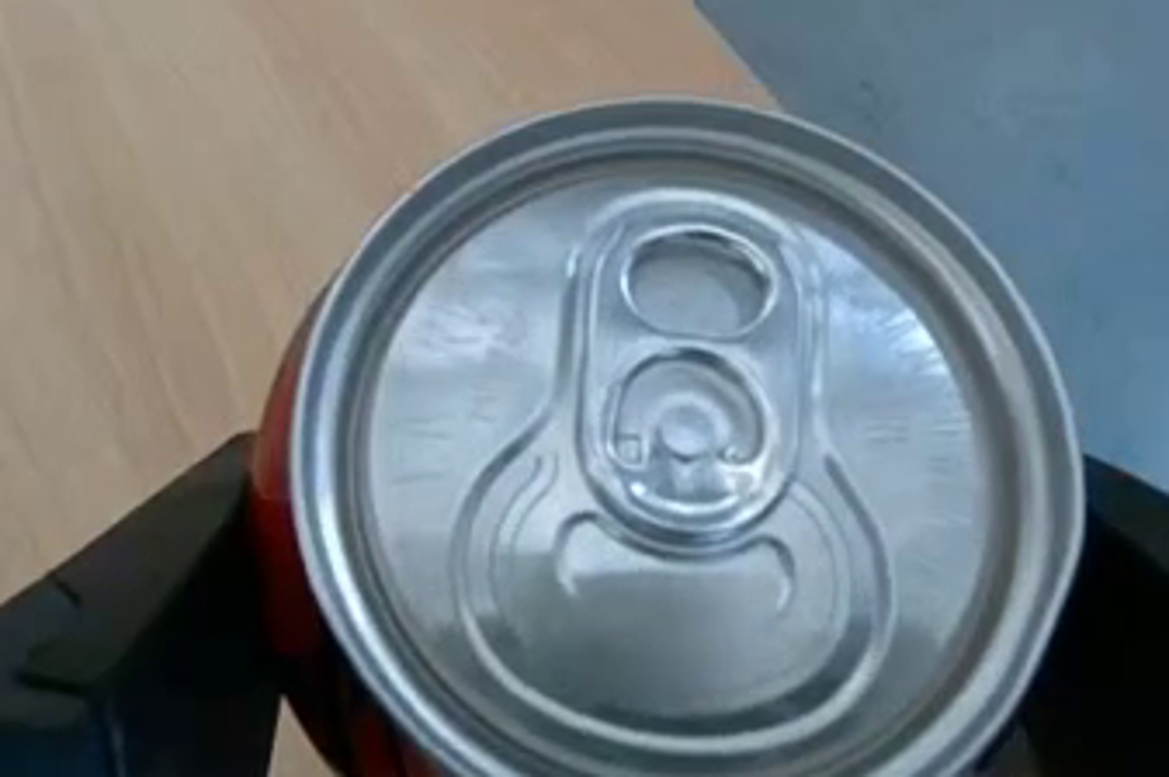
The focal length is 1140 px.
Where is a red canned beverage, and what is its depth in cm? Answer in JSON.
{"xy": [671, 504], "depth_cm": 7.3}
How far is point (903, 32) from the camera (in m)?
1.388
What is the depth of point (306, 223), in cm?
21.6
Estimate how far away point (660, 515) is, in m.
0.073
